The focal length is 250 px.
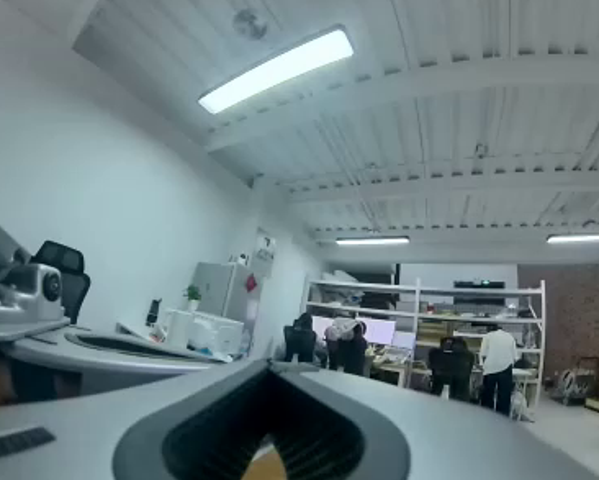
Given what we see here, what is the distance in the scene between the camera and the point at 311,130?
235.6 cm

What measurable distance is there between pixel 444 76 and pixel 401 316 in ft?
11.153

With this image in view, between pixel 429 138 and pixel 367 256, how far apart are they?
2860 millimetres

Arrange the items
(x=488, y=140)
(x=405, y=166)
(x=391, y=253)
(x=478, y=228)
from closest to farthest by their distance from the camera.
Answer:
(x=488, y=140) < (x=405, y=166) < (x=478, y=228) < (x=391, y=253)

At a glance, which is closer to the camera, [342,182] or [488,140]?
[488,140]

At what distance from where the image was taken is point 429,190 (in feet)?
8.898

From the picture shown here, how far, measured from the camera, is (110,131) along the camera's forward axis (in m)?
1.645

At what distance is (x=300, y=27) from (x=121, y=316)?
8.485 feet

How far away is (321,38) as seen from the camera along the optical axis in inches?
42.10

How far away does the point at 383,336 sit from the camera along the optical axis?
3.292 m

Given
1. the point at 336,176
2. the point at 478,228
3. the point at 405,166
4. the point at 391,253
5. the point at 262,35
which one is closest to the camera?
the point at 262,35

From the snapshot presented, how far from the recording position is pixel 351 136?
93.08 inches

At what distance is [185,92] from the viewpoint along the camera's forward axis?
6.391ft

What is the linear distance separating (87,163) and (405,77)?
98.13 inches

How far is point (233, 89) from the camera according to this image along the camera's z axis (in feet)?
4.737

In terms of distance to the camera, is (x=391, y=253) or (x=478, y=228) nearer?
(x=478, y=228)

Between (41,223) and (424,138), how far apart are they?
3.294 metres

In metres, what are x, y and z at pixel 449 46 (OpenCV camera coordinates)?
(1.036, -1.271, 1.299)

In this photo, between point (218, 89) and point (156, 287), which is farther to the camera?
point (156, 287)

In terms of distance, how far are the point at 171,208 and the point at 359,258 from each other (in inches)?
142.08

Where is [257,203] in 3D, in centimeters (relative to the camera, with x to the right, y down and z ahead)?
(-53.1, -46.5, 311.2)

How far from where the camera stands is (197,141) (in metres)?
2.486

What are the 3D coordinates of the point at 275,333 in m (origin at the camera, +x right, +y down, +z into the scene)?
(-0.324, 1.346, 3.415)
